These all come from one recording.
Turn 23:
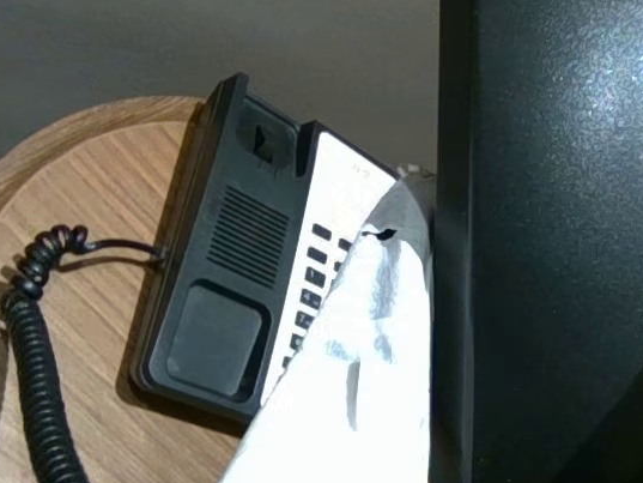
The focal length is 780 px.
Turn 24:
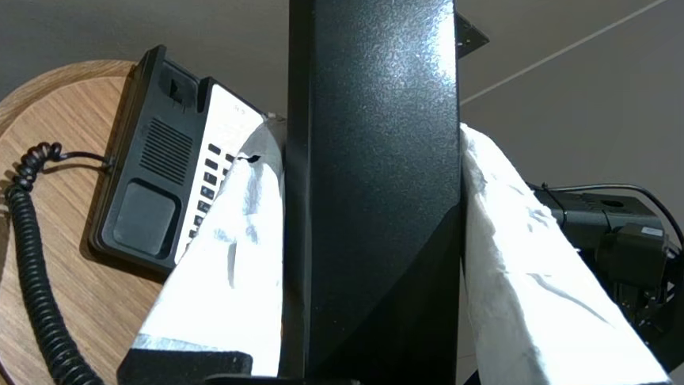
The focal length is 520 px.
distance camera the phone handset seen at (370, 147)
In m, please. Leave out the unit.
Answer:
0.100
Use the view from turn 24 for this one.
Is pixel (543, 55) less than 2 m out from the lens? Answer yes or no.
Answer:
Yes.
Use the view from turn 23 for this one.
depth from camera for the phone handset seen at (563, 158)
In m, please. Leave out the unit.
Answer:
0.097
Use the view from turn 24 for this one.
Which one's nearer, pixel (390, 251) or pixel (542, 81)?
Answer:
pixel (390, 251)
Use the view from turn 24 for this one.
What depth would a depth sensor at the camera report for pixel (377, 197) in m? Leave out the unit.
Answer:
0.100
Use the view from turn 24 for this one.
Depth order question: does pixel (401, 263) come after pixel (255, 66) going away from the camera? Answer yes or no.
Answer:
No.
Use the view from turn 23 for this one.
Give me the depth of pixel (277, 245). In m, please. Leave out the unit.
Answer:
0.501
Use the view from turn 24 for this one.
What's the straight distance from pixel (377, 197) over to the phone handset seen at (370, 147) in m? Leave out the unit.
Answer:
0.010
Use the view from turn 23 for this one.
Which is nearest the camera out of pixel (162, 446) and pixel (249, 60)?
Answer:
pixel (162, 446)
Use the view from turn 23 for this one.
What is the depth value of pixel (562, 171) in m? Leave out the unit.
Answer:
0.096
